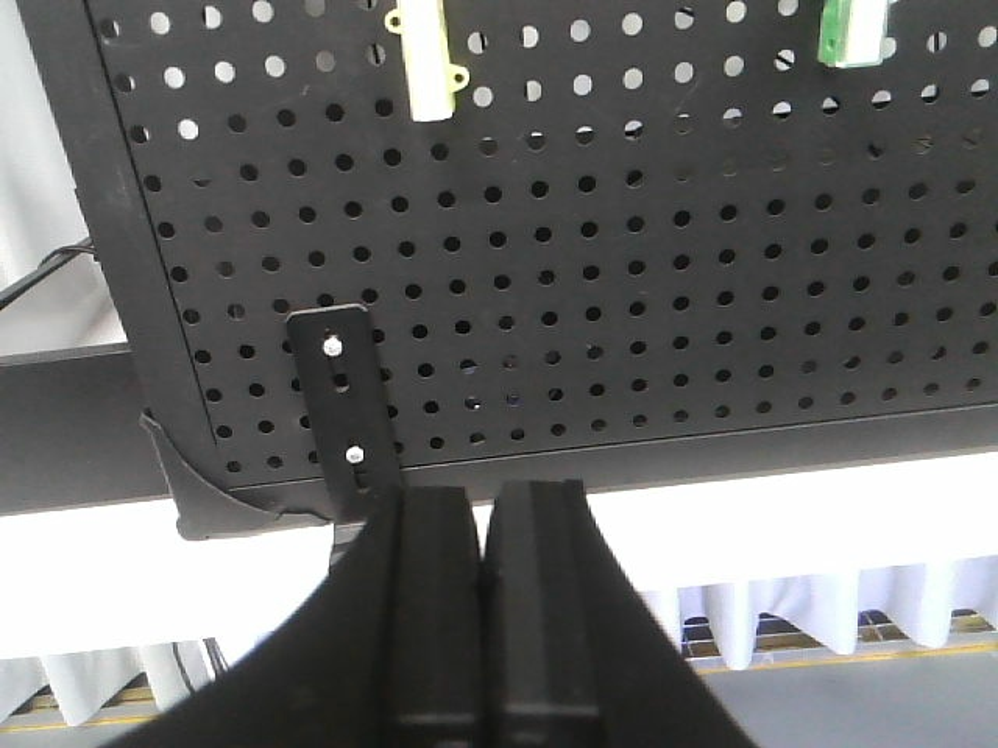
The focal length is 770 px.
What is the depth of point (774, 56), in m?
0.246
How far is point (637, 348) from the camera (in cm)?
29.1
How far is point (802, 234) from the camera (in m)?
0.270
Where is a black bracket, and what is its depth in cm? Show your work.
Pixel: (331, 338)
Edge pixels: (311, 420), (385, 403)
Apparent size = sqrt((385 - 311)**2 + (420 - 403)**2) = 76 px
Physical size ~ 2.9 cm
Distance from the camera = focal length * physical size / apparent size = 770 * 2.9 / 76 = 29.4 cm
